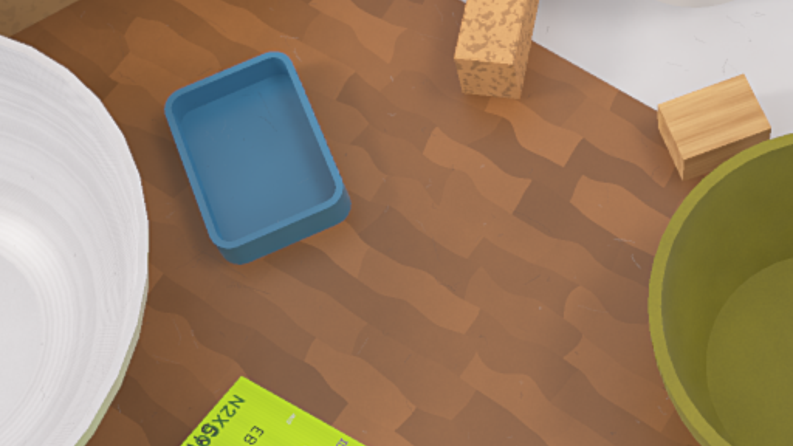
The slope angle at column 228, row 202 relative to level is 0°.
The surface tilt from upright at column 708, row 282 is 21°.
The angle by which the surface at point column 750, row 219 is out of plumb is 16°.
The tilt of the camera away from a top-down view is 26°.
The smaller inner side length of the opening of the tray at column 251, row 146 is 4 centimeters.
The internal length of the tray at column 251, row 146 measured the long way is 6 centimeters.
